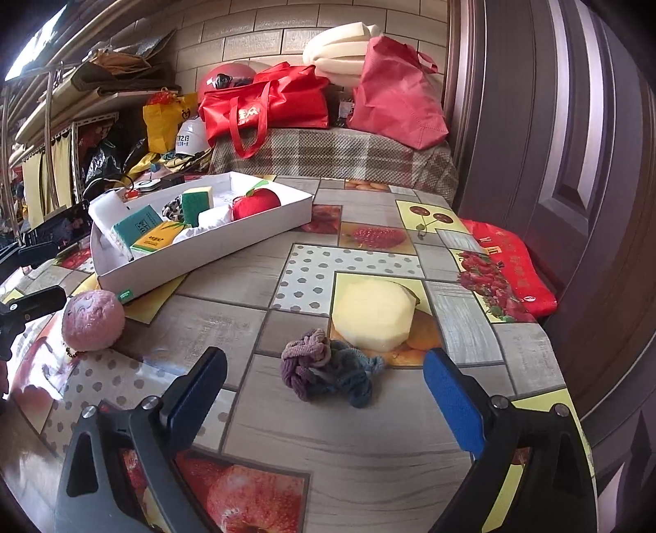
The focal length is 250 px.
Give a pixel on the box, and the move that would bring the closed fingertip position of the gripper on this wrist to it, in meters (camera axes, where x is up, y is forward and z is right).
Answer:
(197, 256), offset (0.061, 0.124, -0.141)

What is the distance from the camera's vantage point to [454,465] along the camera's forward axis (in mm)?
111

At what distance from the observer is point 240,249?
0.987 feet

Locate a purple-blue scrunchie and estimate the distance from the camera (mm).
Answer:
(328, 370), 151 mm

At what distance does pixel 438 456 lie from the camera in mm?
118

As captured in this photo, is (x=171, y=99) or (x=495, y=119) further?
(x=171, y=99)

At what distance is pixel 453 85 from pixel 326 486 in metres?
0.98

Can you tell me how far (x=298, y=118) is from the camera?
61.6 centimetres

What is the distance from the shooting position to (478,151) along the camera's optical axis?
21.06 inches

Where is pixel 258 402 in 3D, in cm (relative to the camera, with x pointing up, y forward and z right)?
(-8.2, 14.9, -4.4)

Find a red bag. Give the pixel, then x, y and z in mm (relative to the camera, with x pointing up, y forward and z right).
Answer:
[511, 262], at (39, 501, 458)

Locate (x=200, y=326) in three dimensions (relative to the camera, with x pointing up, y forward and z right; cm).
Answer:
(-4.2, 19.7, -10.8)

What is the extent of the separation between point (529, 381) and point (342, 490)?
177 mm

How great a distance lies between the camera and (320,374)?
148 mm

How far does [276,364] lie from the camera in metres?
0.18

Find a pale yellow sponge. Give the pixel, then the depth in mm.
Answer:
(376, 313), 183 mm

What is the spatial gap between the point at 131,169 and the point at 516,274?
1366 mm

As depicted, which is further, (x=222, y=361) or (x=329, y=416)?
(x=329, y=416)

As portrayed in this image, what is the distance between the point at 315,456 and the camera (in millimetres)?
122

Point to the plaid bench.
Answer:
(335, 158)

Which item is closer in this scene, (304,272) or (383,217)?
(304,272)

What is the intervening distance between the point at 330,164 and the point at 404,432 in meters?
0.67
